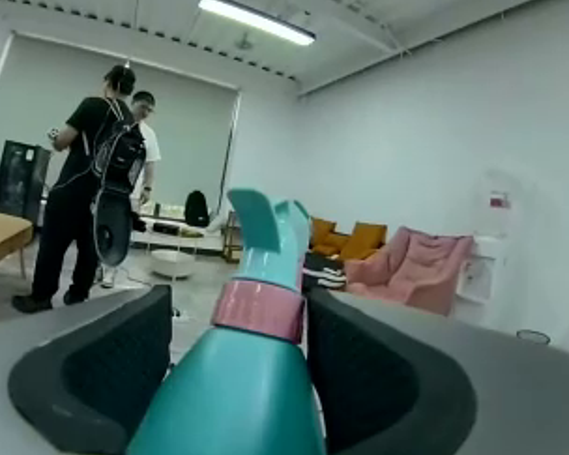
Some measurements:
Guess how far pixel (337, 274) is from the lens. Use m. About 2.75m.
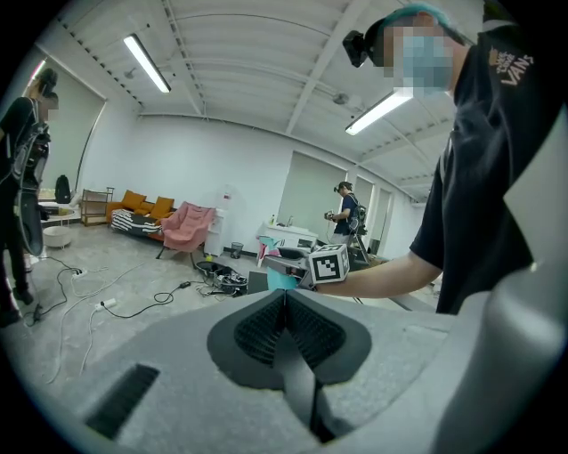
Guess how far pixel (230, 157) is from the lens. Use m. About 2.61m.
